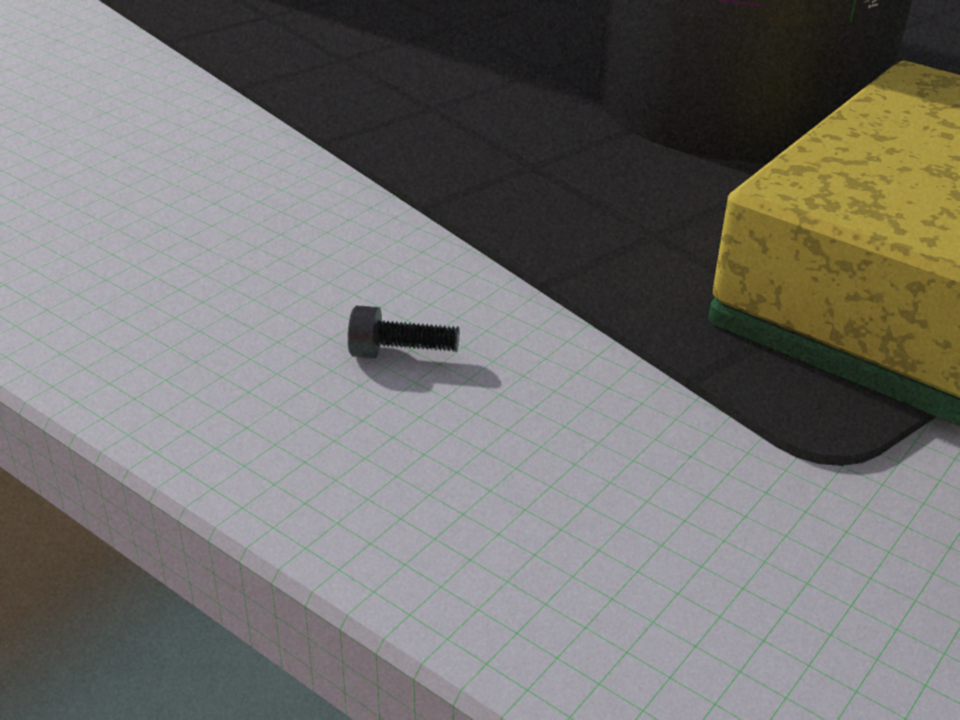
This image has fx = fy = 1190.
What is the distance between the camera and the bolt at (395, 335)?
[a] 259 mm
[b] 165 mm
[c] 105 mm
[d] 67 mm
[a] 259 mm
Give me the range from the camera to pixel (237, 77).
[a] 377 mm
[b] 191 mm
[a] 377 mm
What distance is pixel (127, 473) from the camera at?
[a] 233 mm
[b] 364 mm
[a] 233 mm
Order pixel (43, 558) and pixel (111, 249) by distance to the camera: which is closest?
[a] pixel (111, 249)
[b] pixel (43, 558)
[a] pixel (111, 249)
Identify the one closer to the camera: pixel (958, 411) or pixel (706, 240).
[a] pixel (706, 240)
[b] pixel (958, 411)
[b] pixel (958, 411)
